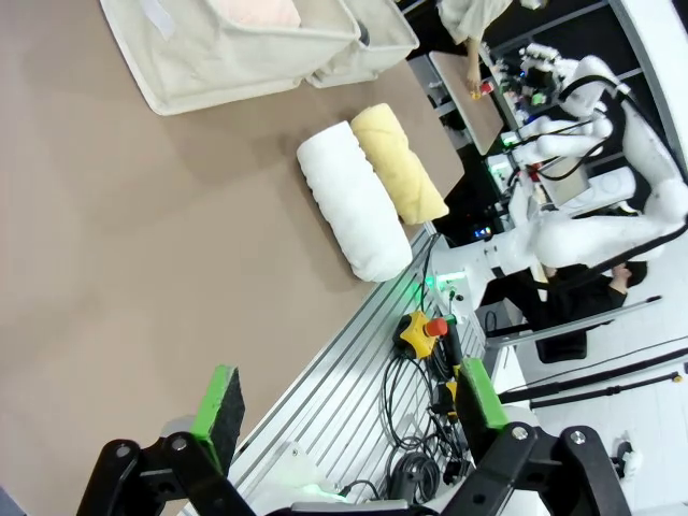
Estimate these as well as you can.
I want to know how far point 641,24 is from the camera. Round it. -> The z-distance from the camera to point 641,24 is 240 centimeters.
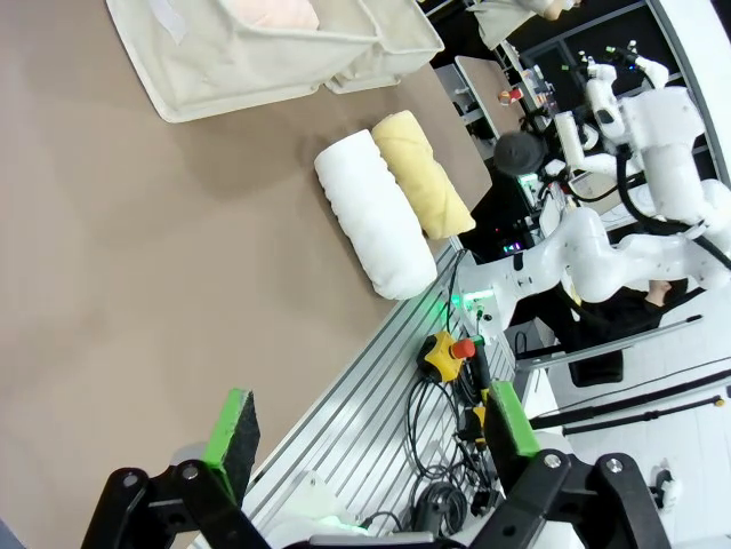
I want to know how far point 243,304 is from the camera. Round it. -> The z-distance from the camera to point 243,304 is 37 centimeters.
